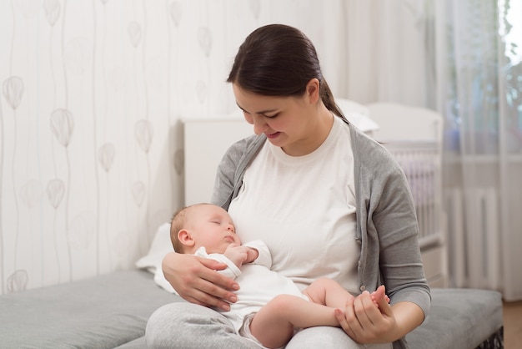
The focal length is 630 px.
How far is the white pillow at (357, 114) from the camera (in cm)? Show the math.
Endpoints: (335, 98), (378, 128)
Actual size ≈ 20.6 cm
Apparent size = √((378 − 335)² + (128 − 98)²) = 52 px
Depth = focal length × actual size ÷ apparent size = 630 × 20.6 ÷ 52 = 249.6 cm
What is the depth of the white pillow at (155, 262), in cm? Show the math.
Endpoints: (166, 222), (171, 293)
Actual size ≈ 28.3 cm
Apparent size = √((171 − 166)² + (293 − 222)²) = 71 px
Depth = focal length × actual size ÷ apparent size = 630 × 28.3 ÷ 71 = 251.1 cm
